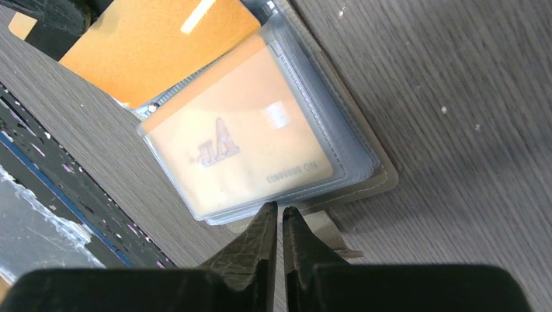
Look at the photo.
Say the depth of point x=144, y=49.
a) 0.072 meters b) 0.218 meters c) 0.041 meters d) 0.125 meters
d
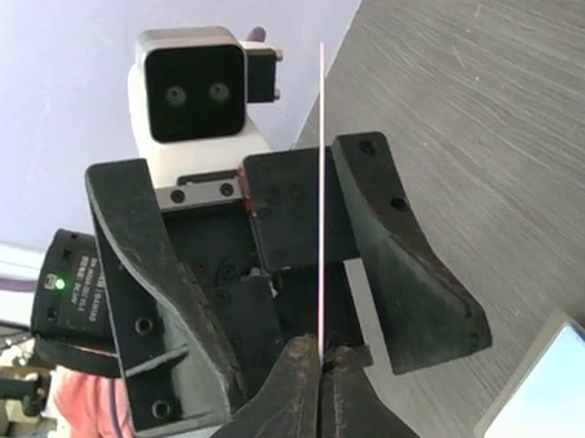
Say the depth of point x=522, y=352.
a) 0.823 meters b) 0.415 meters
b
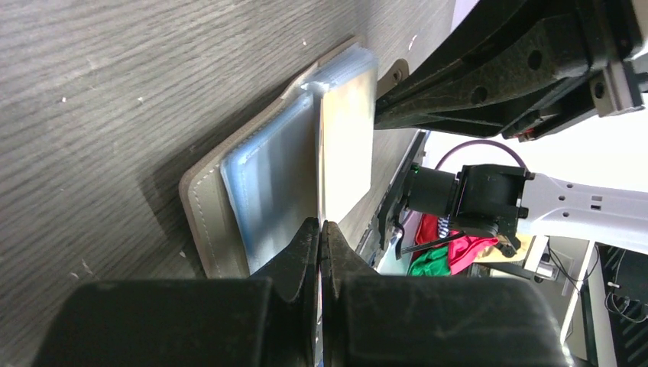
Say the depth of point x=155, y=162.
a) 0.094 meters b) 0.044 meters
a
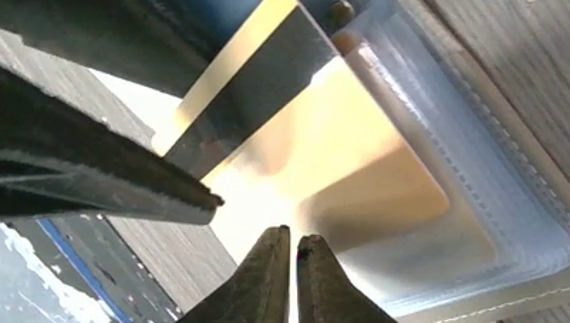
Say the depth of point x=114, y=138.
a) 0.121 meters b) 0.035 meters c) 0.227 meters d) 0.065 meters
a
